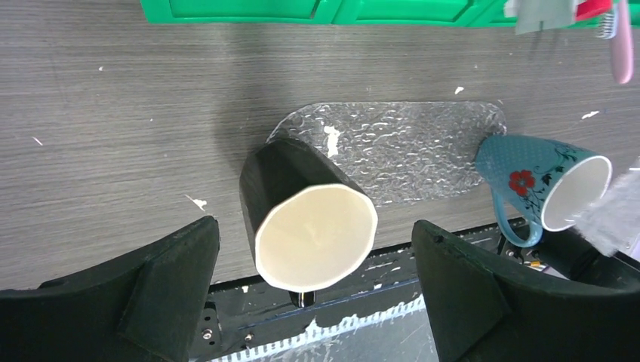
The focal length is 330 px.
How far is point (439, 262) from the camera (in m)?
0.113
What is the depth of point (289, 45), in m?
0.259
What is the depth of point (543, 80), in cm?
37.2
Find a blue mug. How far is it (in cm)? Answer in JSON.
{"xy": [547, 175], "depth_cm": 29.3}
